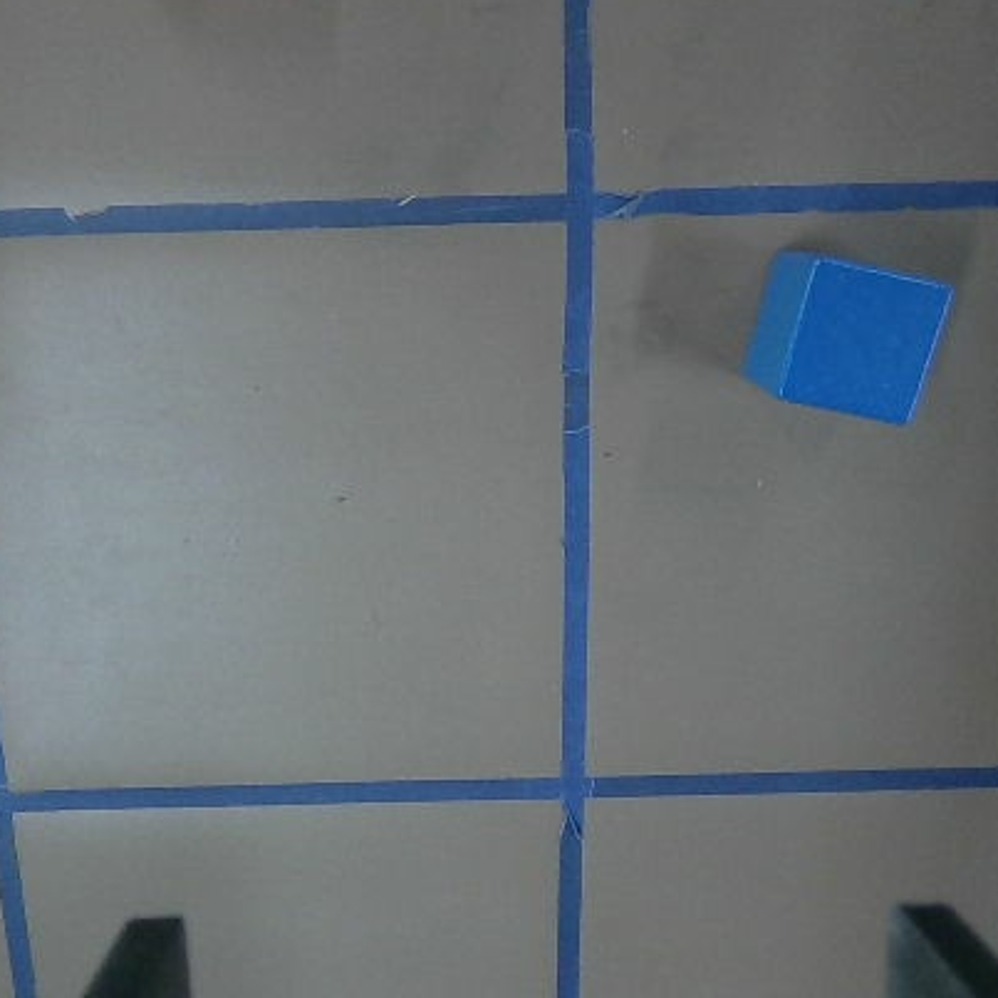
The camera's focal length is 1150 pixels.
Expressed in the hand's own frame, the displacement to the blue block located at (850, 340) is 124 mm to the right, 93 mm up and 242 mm forward.
